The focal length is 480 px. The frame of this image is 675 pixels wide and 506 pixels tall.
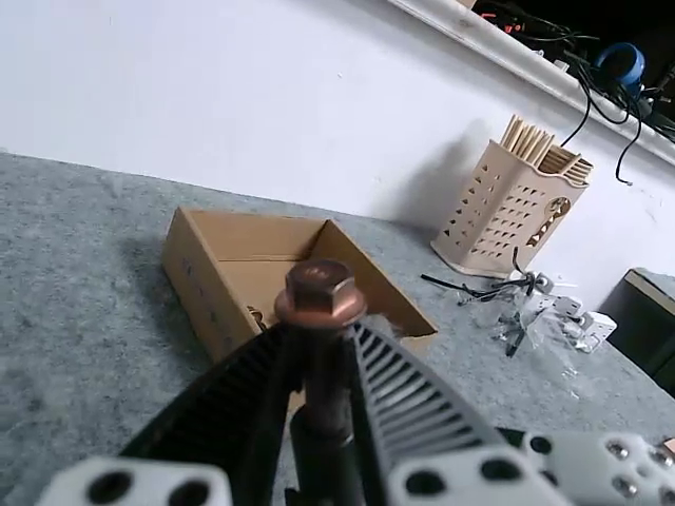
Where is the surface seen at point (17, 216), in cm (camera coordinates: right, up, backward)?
(-20.2, 2.4, -30.1)

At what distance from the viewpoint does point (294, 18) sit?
17.47 inches

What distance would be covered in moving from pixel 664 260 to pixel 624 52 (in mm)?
653

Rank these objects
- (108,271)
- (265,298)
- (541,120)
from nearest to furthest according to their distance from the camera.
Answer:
(108,271)
(265,298)
(541,120)

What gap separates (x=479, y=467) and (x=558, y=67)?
0.685 meters

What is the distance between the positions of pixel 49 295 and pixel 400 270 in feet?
1.050

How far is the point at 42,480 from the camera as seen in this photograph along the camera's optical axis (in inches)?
7.28

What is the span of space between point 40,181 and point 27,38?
11.7cm

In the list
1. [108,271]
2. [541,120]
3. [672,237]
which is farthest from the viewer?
[672,237]

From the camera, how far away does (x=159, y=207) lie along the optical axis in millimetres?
374

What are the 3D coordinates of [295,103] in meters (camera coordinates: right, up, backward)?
(-0.044, 0.158, -0.499)

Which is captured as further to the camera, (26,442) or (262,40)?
(262,40)

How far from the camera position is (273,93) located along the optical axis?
0.481 metres

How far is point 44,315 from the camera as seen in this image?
0.247 metres

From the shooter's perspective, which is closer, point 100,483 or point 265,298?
point 100,483

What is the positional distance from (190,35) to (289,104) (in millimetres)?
118

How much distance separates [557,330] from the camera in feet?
1.582

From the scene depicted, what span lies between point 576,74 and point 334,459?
0.713 metres

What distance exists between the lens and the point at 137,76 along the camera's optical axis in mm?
414

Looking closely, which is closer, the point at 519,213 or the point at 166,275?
the point at 166,275

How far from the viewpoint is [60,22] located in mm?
364

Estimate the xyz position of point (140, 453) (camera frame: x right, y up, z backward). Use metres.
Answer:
(-0.033, -0.033, -0.080)

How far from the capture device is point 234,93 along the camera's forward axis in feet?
1.518
